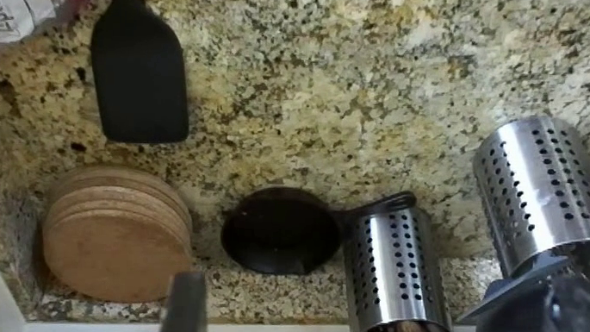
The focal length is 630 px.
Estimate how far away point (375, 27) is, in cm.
61.7
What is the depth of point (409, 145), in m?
0.739
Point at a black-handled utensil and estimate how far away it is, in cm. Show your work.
Position in the image: (137, 55)
Endpoints: (91, 43), (174, 34)
Apparent size = sqrt((174 - 91)^2 + (43 - 34)^2) = 83 px
Real size ≈ 8.4 cm
Depth = focal length * real size / apparent size = 630 * 8.4 / 83 = 63.8 cm
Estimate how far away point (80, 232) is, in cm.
75.4
